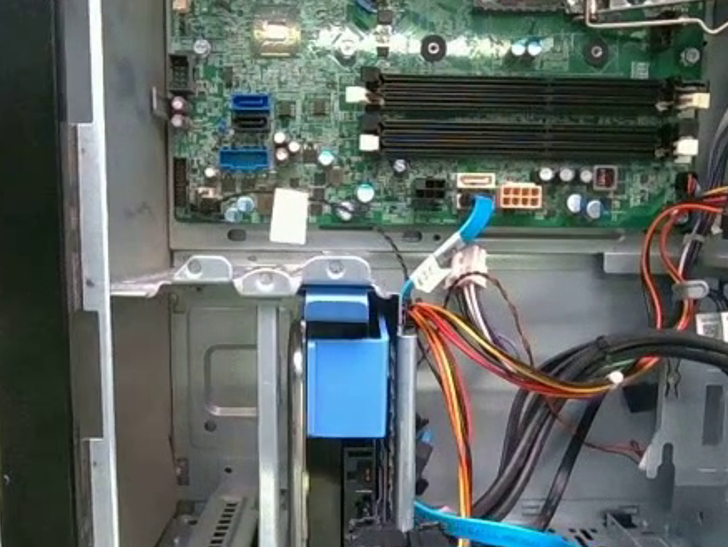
Input: How much distance lies between the green motherboard at pixel (316, 90) and the disk at pixel (346, 379), point to point (cm)? No need to be exact. Number only.
Output: 18
Input: How far into the scene is pixel (135, 320), counting from the camera (cm)? No need to be exact. Number only.
Output: 27
Input: If you stretched a string from pixel (642, 54) straight to pixel (536, 162), how long would it be (cm)? No need to be exact. Number only.
Output: 7
